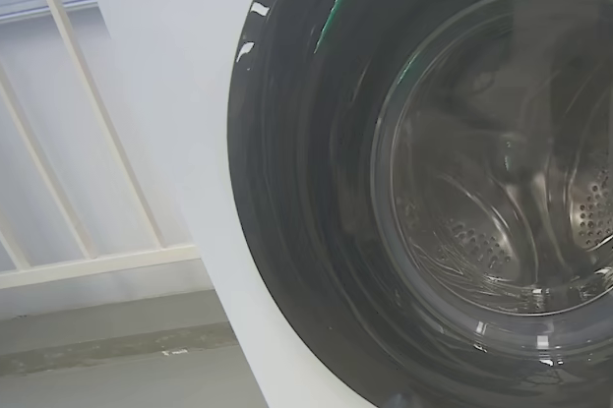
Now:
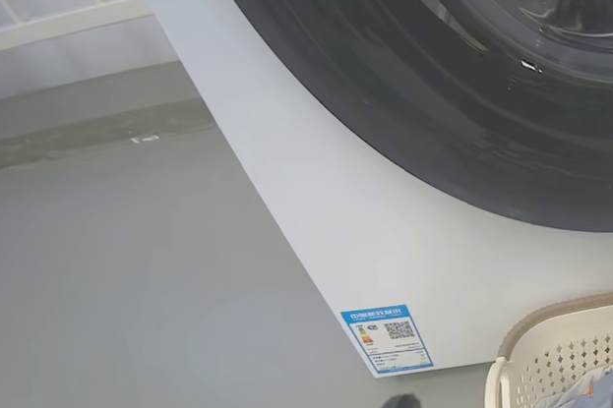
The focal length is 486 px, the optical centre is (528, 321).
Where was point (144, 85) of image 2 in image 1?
[181, 308]
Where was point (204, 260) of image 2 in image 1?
out of view
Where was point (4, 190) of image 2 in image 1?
[34, 391]
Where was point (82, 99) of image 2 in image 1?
[125, 318]
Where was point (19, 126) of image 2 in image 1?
[64, 338]
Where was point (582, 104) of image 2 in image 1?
[518, 361]
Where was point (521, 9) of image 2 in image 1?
[477, 302]
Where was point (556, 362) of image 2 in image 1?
out of view
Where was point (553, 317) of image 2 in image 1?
out of view
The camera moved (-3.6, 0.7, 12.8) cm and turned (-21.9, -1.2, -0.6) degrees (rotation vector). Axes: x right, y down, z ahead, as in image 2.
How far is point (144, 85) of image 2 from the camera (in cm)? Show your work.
Same point in image 1: (181, 308)
Lens distortion: too large to triangulate
Estimated depth ~ 93.5 cm
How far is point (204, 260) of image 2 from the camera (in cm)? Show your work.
Same point in image 1: out of view, so can't triangulate
Estimated depth ~ 73.1 cm
